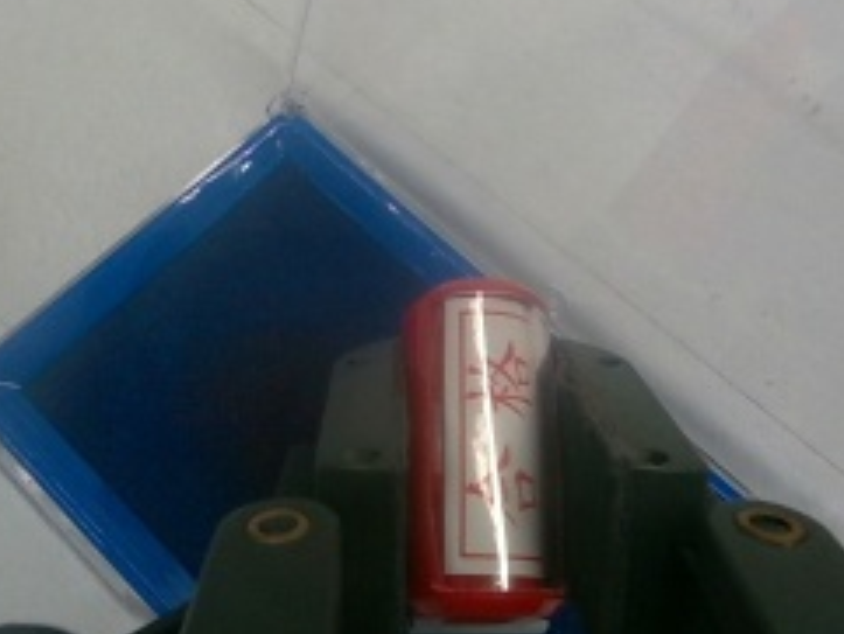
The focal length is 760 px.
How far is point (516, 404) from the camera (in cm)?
9.4
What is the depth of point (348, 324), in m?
0.143
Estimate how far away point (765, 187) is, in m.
0.173
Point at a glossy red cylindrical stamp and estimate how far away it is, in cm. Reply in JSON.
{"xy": [485, 523], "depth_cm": 8.8}
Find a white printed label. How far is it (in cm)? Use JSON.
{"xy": [495, 324], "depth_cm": 9.7}
